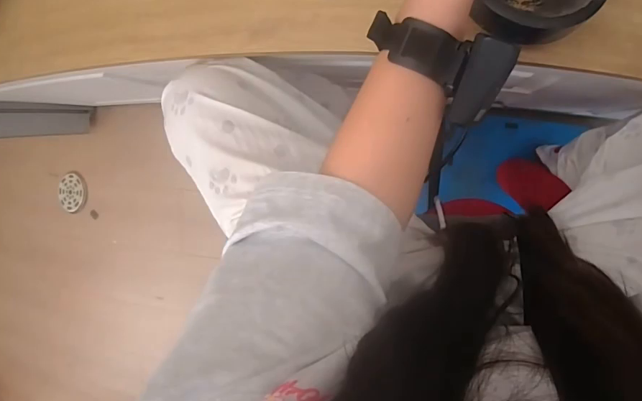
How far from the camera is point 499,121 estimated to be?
0.948m

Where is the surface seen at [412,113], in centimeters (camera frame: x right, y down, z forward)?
(6.2, -6.0, 29.8)

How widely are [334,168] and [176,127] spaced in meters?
0.239

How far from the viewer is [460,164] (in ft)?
3.213

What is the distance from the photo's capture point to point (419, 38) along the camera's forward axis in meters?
0.283

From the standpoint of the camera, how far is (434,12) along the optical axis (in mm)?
280

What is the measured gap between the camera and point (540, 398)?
0.733ft

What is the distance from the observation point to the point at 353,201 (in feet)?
0.987

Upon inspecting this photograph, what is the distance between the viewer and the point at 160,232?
1.670 meters

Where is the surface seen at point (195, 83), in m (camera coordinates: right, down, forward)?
(-0.142, -0.127, 0.467)

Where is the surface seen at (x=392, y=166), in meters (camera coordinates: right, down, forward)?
(0.050, -0.024, 0.309)

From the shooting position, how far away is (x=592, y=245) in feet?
1.375

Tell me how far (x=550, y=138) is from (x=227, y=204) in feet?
2.748

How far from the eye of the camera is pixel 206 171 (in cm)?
46.0
